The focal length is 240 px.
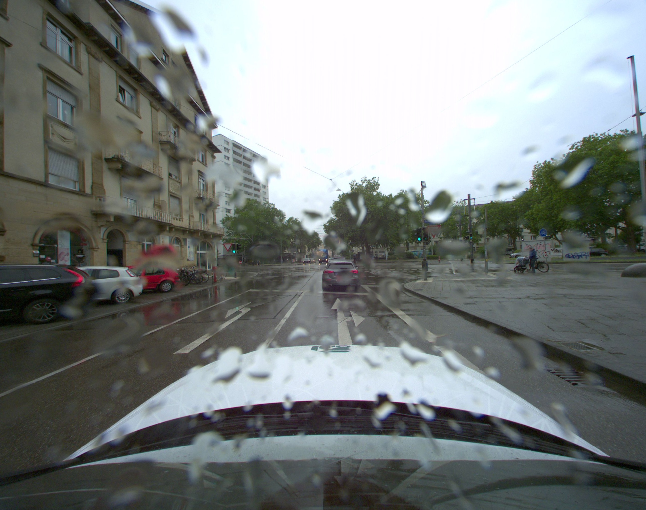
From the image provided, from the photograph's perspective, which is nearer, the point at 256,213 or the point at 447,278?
the point at 447,278

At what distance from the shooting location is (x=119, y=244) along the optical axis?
16841mm

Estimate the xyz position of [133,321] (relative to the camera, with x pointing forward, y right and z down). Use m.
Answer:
(9.81, -7.87, 2.71)

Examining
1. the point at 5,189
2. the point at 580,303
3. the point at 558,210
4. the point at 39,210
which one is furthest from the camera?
the point at 558,210

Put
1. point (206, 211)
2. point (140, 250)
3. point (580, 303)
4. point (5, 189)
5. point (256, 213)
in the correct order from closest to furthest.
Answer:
1. point (580, 303)
2. point (5, 189)
3. point (140, 250)
4. point (206, 211)
5. point (256, 213)

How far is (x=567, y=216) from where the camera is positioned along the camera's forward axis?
4137 centimetres

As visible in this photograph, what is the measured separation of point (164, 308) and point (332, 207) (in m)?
63.4

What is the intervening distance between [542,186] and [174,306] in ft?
233

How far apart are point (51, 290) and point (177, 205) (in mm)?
18387

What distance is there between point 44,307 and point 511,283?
16.6m

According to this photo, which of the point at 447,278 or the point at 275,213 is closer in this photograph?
the point at 447,278

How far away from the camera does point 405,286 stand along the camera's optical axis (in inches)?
451

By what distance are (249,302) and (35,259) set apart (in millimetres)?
11698

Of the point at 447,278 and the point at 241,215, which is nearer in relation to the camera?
the point at 447,278

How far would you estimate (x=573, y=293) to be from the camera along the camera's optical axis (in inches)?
283

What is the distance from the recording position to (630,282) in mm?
8462

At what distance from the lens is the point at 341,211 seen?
56475mm

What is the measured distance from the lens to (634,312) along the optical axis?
4.90m

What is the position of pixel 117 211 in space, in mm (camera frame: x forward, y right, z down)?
(15332, -13342, -2653)

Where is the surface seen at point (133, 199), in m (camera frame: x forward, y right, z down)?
(17.98, -14.46, -3.97)

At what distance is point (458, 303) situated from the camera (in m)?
6.91

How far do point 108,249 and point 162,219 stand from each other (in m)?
4.67

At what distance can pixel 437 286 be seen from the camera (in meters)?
10.4
